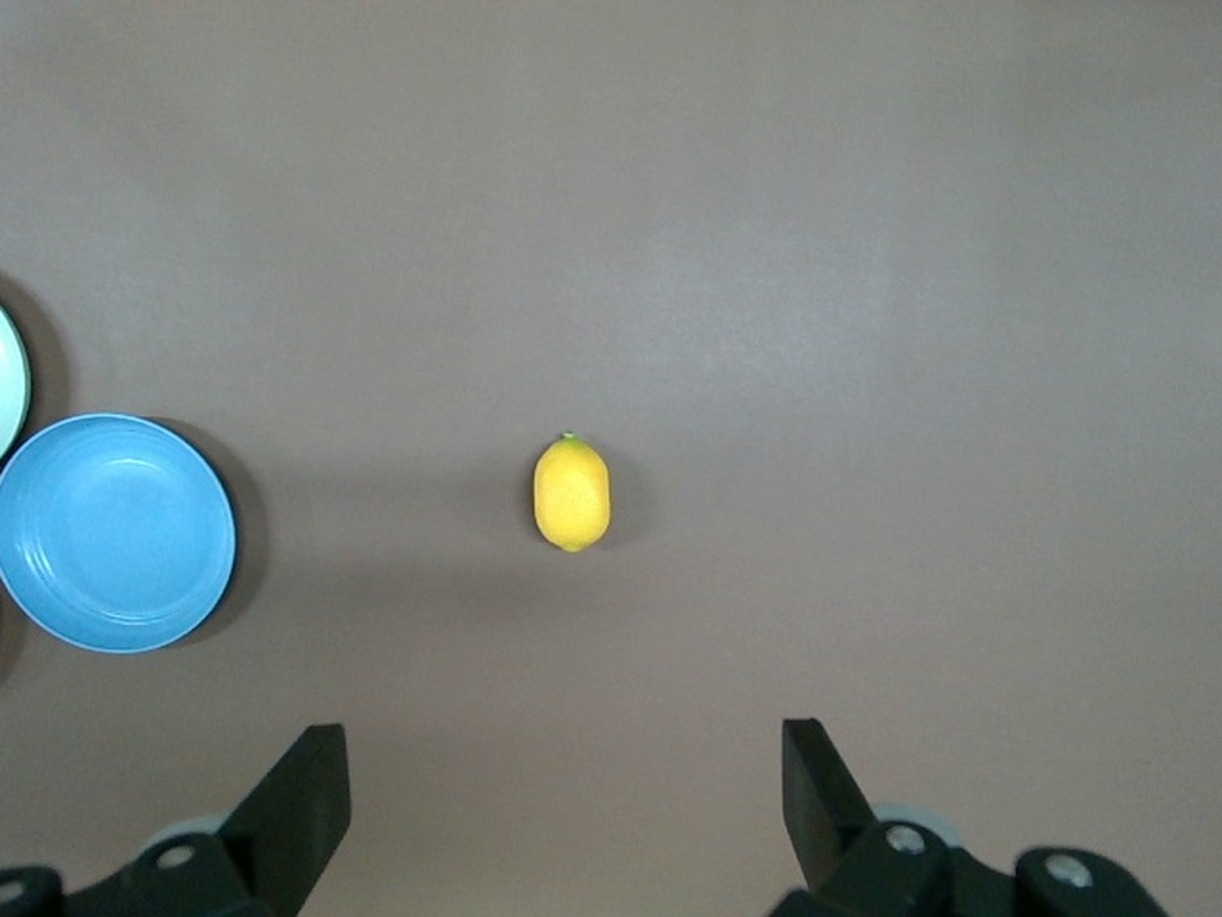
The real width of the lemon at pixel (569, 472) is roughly 0.054 metres.
